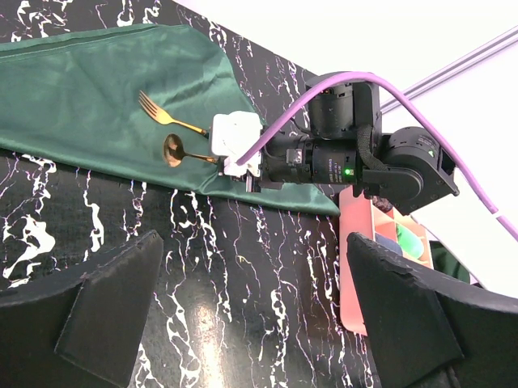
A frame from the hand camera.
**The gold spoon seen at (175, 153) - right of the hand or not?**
No.

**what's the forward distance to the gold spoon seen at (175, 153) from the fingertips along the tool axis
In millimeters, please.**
I'd say 244mm.

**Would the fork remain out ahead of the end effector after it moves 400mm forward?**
No.

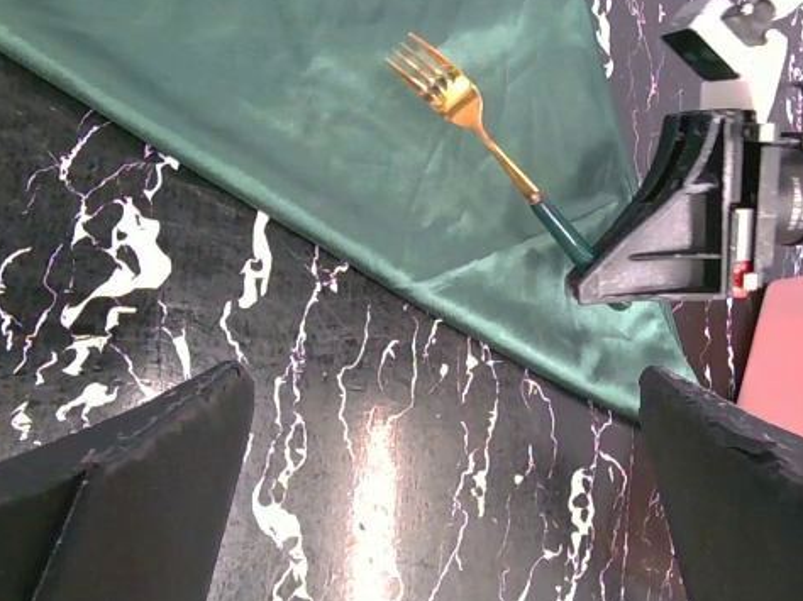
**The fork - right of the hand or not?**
No.

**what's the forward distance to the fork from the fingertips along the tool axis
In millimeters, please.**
I'd say 238mm.

